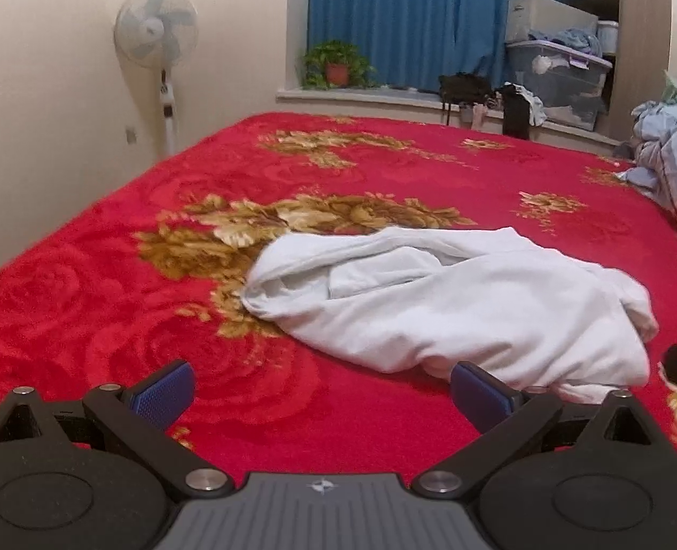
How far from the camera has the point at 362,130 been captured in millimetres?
1308

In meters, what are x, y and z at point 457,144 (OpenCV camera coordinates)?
(0.399, -0.434, 1.245)

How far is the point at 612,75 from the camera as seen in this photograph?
1.73 m

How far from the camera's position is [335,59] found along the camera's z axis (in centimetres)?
213.1

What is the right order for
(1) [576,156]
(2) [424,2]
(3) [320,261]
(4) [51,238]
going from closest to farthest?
(3) [320,261] → (4) [51,238] → (1) [576,156] → (2) [424,2]

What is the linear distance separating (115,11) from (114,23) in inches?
2.85

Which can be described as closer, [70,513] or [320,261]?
[70,513]

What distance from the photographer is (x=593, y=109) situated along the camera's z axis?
1.85m

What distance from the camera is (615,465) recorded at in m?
0.06

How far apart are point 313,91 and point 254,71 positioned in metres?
0.34

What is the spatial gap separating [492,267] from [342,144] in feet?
2.70

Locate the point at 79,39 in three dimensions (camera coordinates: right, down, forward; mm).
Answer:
(-1156, -1058, 1274)

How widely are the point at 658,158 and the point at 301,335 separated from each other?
124.2 centimetres

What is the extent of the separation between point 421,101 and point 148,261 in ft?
6.15

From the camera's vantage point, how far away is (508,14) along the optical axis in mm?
2046

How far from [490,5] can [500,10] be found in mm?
77

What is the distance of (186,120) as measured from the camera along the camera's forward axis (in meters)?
1.98

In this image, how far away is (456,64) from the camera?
230.7cm

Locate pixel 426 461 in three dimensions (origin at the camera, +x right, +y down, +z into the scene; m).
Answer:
(0.063, 0.132, 0.256)

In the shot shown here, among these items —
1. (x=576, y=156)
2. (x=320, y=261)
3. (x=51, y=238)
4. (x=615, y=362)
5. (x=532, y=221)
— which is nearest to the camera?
(x=615, y=362)

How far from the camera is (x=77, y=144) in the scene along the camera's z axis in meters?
1.45

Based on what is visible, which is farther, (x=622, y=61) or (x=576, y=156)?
(x=622, y=61)

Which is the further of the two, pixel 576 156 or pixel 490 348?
pixel 576 156
